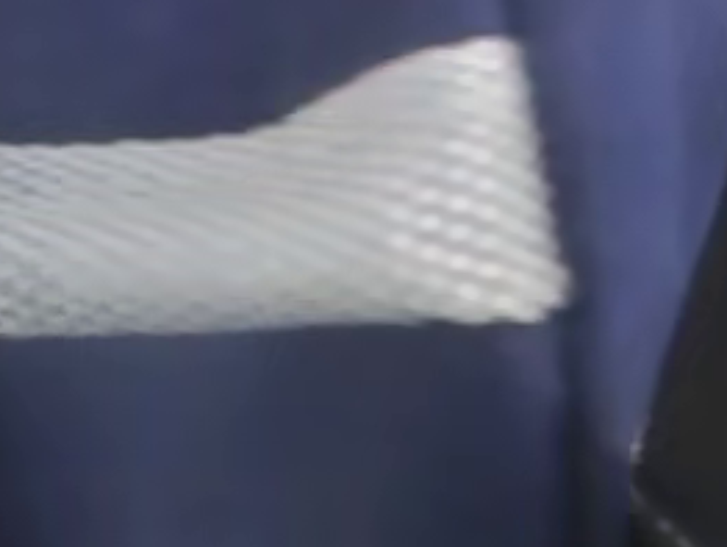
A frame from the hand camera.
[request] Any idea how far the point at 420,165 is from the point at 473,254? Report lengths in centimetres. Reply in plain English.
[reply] The point at 420,165 and the point at 473,254 sit about 0.7 cm from each other.
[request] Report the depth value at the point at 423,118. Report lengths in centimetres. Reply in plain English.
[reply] The point at 423,118 has a depth from the camera of 9.1 cm.
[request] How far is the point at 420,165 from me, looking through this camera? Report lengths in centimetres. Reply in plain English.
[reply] The point at 420,165 sits 9.1 cm from the camera.
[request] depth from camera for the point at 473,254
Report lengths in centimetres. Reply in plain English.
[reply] The point at 473,254 has a depth from the camera of 9.1 cm.
